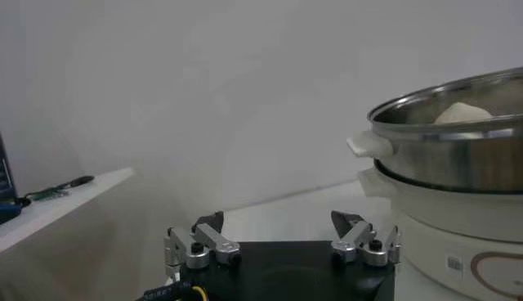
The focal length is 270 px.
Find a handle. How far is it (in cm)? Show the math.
Location: (371, 146)
Endpoints: (347, 144), (391, 144)
Size in the image = 391 − 347 = 44 px
Real size ≈ 6.0 cm
Depth = focal length × real size ÷ size in the image = 270 × 6.0 ÷ 44 = 36.8 cm
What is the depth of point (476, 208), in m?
0.262
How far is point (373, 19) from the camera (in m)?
0.624
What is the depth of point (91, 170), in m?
0.758
